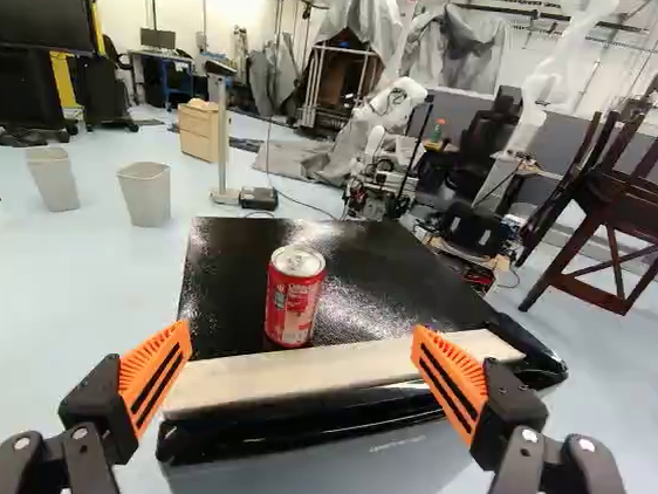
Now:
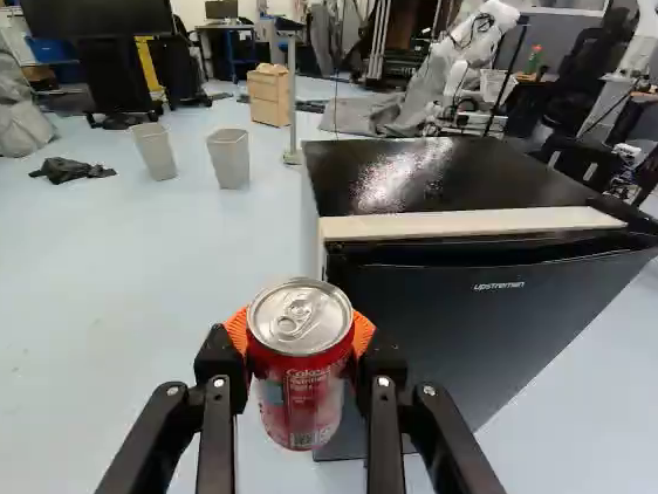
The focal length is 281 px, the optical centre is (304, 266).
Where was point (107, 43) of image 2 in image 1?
[13, 54]
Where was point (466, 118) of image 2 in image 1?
[384, 177]
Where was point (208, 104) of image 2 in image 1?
[134, 129]
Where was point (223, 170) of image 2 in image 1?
[136, 206]
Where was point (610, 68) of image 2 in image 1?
[499, 147]
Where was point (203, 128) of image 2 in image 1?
[123, 154]
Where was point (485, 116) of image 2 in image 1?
[400, 176]
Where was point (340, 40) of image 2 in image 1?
[277, 87]
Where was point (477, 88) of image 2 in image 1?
[393, 150]
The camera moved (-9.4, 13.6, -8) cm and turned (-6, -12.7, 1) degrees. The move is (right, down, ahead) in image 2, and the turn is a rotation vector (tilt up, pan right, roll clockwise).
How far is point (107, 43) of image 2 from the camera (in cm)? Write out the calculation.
Same point in image 1: (13, 54)
Lens distortion: too large to triangulate
Depth by eye ≈ 302.5 cm
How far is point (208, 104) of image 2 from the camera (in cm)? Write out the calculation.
Same point in image 1: (134, 129)
Lens distortion: small
Corrected for the turn = (134, 129) rotated by (6, 12.7, -1) degrees = (201, 109)
Parallax in x = 201 - 208 = -7 px, too small to triangulate
Depth by eye ≈ 454.7 cm
